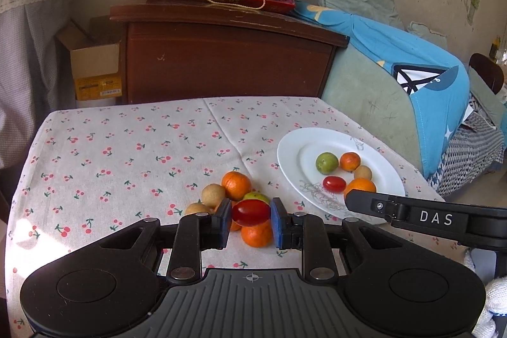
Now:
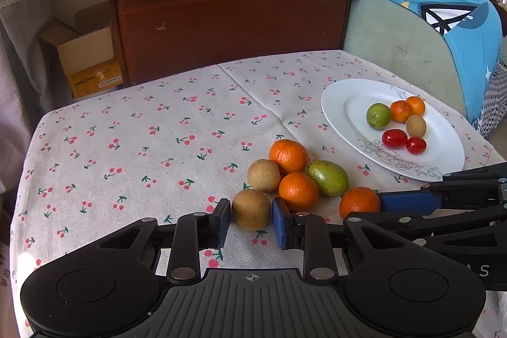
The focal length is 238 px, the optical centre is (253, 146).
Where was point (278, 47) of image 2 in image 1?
[259, 90]
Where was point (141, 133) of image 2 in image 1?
[130, 147]
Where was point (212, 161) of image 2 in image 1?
[179, 179]
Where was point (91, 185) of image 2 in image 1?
[85, 179]
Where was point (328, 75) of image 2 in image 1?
[296, 121]
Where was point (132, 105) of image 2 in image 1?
[126, 122]
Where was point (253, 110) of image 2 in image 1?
[221, 143]
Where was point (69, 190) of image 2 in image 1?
[67, 179]
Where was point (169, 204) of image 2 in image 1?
[141, 204]
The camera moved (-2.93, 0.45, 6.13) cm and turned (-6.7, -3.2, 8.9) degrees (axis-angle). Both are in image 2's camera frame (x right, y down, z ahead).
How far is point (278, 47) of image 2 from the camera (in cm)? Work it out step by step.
Match in image 1: (259, 90)
Lens distortion: too large to triangulate
Depth: about 40.9 cm
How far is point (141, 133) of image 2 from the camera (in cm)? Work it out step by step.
Match in image 1: (130, 147)
Lens distortion: too large to triangulate
Depth: about 22.8 cm
